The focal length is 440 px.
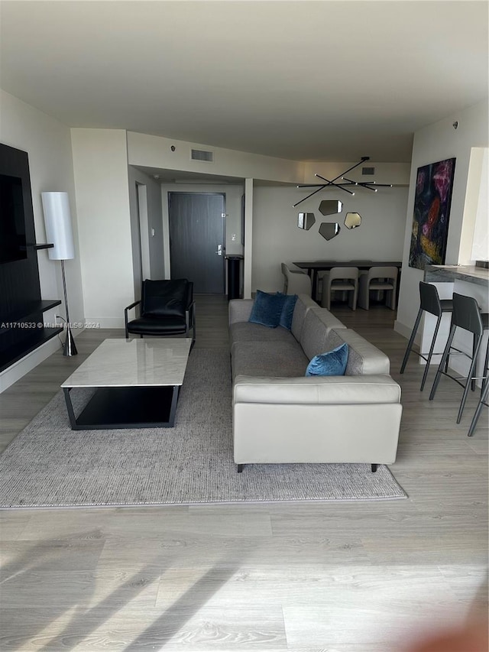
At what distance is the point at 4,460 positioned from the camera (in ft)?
9.03

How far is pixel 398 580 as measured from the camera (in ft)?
6.26

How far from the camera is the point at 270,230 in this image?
28.7 feet

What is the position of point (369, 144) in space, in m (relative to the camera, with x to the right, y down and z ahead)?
(1.76, -2.55, 6.21)

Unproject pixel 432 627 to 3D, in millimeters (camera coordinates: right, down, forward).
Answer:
(727, 1162, 1700)

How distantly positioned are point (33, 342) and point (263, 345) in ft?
6.54

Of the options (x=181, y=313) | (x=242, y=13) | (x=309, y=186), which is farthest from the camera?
(x=309, y=186)

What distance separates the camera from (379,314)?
7328 millimetres

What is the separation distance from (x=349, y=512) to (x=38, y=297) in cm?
371

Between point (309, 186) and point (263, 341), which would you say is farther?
point (309, 186)

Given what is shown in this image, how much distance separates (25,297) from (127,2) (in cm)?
287

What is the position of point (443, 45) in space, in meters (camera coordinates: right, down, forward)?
(1.23, -1.73, 2.71)

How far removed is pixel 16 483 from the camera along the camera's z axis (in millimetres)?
2518

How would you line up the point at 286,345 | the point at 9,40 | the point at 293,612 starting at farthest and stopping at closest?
the point at 286,345 → the point at 9,40 → the point at 293,612

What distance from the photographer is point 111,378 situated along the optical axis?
317cm

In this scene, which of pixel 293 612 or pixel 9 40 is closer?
pixel 293 612

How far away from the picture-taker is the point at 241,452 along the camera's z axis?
2.52 meters

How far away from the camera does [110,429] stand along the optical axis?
10.3 ft

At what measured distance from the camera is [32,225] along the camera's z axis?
4.41 meters

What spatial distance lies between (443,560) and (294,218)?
7.46 meters

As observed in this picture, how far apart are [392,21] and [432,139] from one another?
2.98 meters

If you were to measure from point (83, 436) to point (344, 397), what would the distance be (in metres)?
1.82

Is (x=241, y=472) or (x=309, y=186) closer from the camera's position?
(x=241, y=472)
